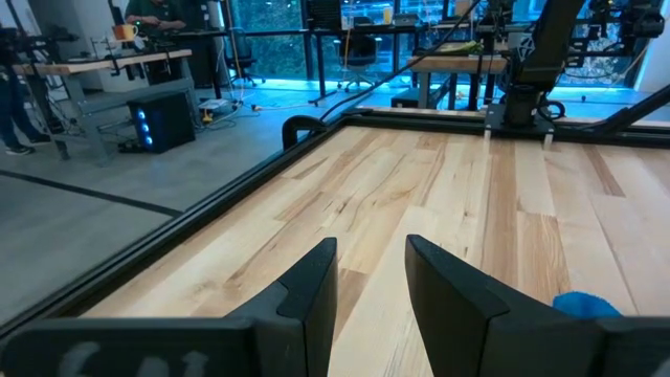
Q: Measure how far the surface at (72,139) and the surface at (251,125) are from each other. Report lengths in metres. Reply in plain English.
A: Estimated: 1.59m.
Q: Give me the range from the camera to the surface at (550,175). Report lengths in metres. Reply in plain English.
A: Roughly 0.51m from the viewpoint.
Q: So which is further, the surface at (416,226) or the surface at (22,36)? Reply in plain English.
A: The surface at (22,36), by depth.
Q: please estimate depth for the surface at (74,187)
Report lengths in metres. Reply in plain English.
A: Depth: 2.49m.
